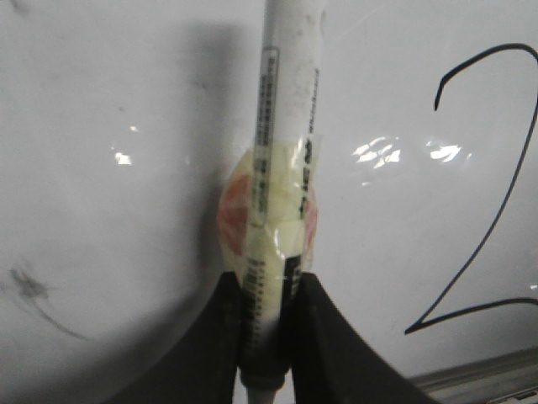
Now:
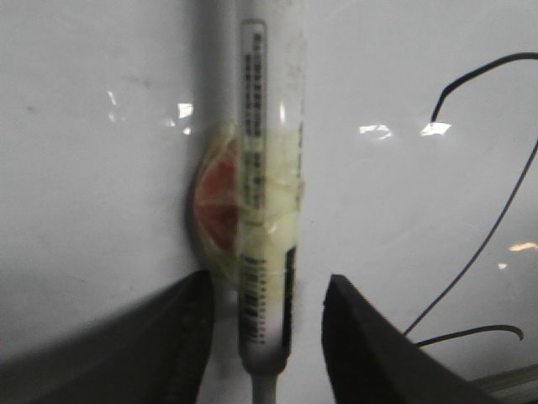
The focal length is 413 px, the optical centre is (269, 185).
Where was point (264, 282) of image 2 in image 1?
moved
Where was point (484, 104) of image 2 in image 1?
[479, 91]
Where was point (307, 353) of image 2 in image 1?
hidden
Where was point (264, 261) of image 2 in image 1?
moved
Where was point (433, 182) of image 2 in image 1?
[442, 162]
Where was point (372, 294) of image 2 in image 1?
[399, 268]
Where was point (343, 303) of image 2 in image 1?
on the gripper
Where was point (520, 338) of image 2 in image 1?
out of view
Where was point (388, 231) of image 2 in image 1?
[407, 208]
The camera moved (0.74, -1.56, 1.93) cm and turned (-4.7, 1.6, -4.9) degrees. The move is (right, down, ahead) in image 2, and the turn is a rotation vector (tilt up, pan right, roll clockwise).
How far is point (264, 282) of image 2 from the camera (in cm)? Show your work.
In image 1: it moved, so can't triangulate
Depth ≈ 9.6 cm
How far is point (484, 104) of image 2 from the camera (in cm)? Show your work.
In image 1: (479, 91)
Lens distortion: small
Without the rotation = (479, 91) rotated by (4.7, -1.6, 4.9) degrees = (478, 74)
Parallax in y = 74 − 104 = -30 px
Pixels from centre = 74 − 185 = -111 px
Depth = (focal length × move down − pixels from centre × move ahead) / parallax = (413 × (-1.56) − (-111) × 1.93) / (-30) = (-644.28 − (-214.23)) / (-30) = -430.05 / (-30) = 14.3 cm
